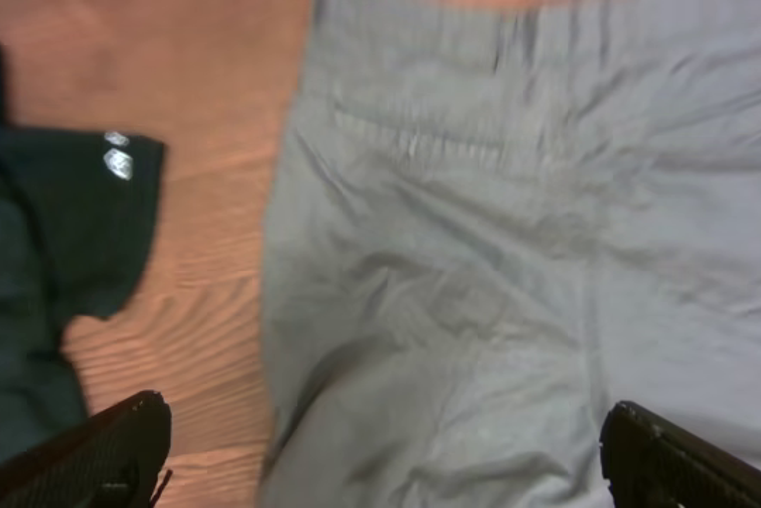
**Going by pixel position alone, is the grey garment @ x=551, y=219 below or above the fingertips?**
above

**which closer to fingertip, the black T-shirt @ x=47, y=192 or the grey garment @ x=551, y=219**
grey garment

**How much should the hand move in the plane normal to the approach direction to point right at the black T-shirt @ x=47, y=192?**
10.5 inches left / 1.5 inches down

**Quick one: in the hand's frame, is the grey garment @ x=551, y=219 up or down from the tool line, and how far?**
2.3 inches down

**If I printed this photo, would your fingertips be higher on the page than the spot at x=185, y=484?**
yes

